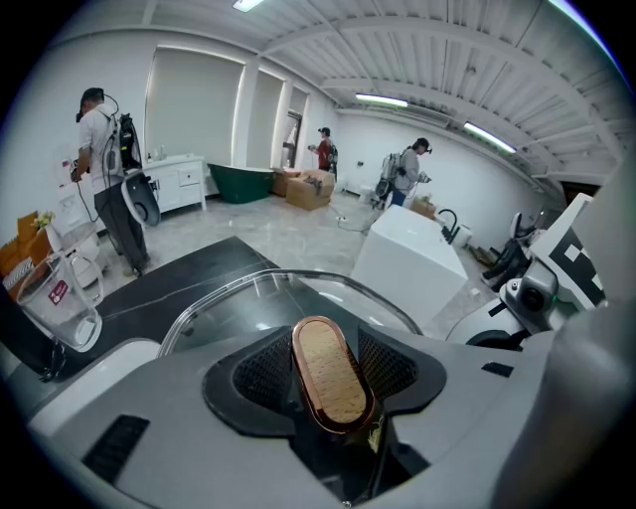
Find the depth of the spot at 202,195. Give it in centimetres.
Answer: Around 175.8 centimetres
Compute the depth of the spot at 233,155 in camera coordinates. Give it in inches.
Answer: Around 91.3 inches
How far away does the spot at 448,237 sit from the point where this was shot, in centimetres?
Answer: Around 122.6 centimetres
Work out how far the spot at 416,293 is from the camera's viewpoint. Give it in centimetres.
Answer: Around 97.4 centimetres
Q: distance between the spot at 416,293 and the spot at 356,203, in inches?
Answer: Around 130.6 inches
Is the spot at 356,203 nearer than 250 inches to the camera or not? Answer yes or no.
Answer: Yes
